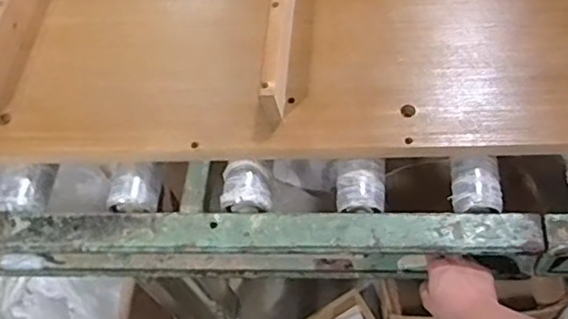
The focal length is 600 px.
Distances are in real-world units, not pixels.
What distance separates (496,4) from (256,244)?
1.572ft

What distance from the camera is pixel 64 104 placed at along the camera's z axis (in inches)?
33.91

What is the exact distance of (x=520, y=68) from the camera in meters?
0.768

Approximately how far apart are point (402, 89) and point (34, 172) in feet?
1.637

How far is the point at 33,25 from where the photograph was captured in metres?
0.930

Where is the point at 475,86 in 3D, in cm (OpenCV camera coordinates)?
(25.4, -9.6, 75.8)

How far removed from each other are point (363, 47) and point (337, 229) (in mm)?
260

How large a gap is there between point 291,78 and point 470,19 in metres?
0.271

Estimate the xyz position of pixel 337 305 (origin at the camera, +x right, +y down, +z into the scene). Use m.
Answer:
(0.128, 0.332, 1.390)

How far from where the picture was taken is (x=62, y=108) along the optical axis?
0.859m

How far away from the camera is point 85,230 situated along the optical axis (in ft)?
2.620

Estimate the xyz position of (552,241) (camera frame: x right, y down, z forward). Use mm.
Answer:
(318, 98, 674)

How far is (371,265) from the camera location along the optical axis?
2.616 feet

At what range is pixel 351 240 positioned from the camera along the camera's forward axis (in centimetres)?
72.5

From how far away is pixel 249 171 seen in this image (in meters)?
0.798

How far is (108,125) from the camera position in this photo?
2.742 feet

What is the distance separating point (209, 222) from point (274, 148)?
121 mm

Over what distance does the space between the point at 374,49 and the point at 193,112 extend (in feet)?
0.844
